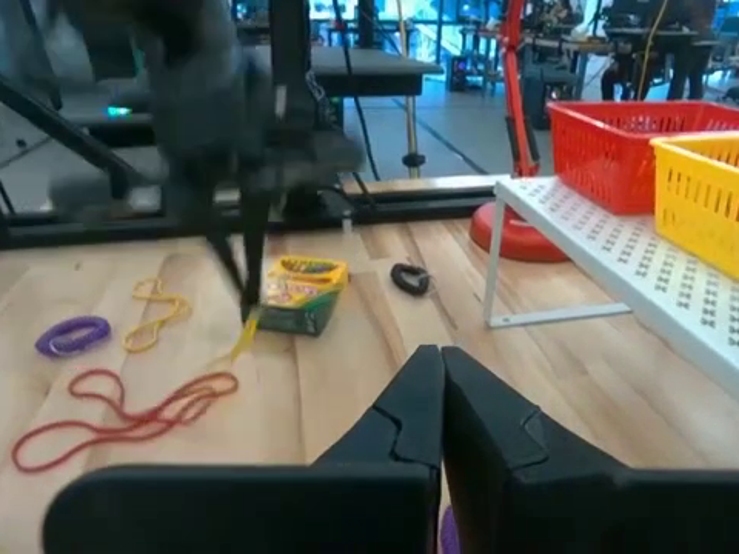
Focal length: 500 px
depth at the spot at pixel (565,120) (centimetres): 36
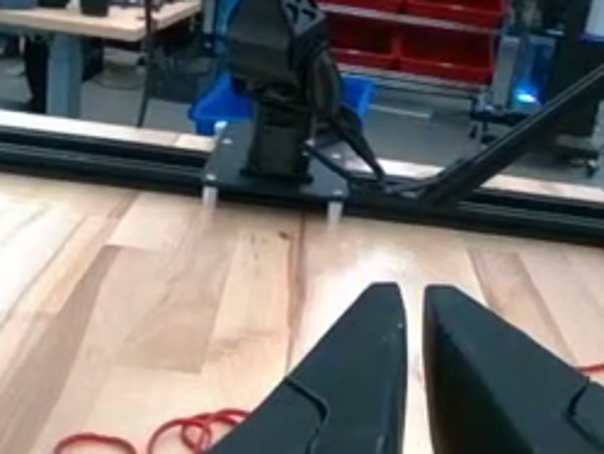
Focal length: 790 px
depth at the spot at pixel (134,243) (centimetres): 58
